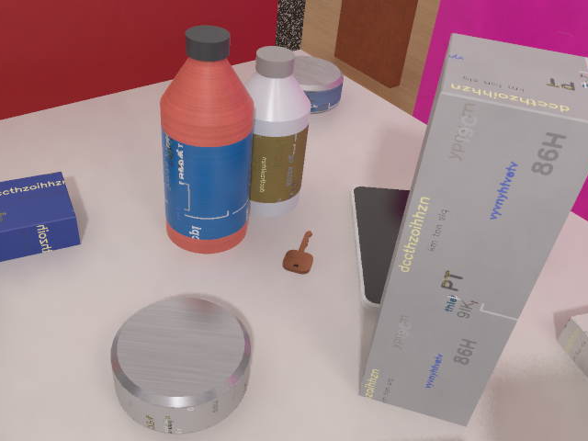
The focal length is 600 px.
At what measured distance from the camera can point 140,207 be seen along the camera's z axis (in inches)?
20.54

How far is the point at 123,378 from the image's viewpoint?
34.6 centimetres

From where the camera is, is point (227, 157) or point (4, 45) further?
point (4, 45)

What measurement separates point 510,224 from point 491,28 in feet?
2.338

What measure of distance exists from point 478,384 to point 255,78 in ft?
0.902

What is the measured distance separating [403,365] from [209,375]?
0.380 feet

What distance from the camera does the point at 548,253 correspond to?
0.951 ft

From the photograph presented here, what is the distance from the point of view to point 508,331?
0.325m

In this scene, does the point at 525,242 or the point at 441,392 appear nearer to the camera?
the point at 525,242

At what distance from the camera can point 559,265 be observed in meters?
0.514

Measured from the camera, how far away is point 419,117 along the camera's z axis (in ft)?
3.544

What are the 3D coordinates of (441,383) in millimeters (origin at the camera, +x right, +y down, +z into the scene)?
(88, 98, 364)

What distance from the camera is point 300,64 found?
0.695 meters

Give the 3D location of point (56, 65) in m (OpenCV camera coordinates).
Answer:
(-0.274, -0.178, 0.690)

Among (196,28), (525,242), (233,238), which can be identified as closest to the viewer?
(525,242)

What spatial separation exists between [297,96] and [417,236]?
21.1cm

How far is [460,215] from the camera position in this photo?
290 millimetres
